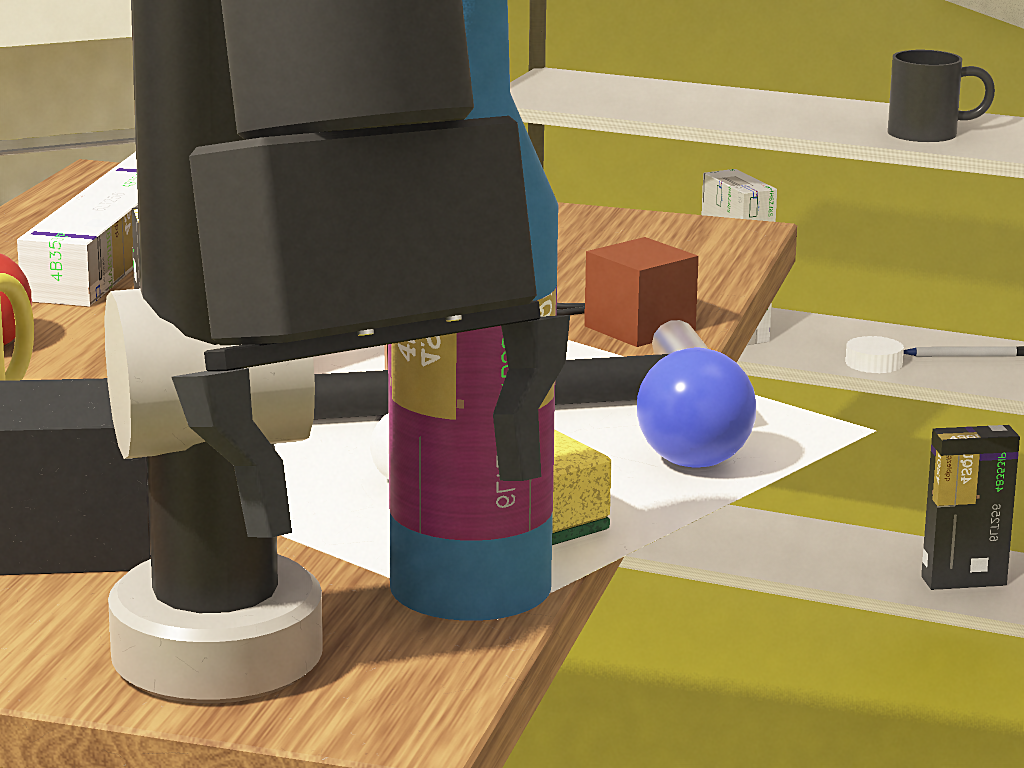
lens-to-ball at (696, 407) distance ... 1.28 m.
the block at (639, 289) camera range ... 1.48 m.
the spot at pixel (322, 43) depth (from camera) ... 0.70 m.
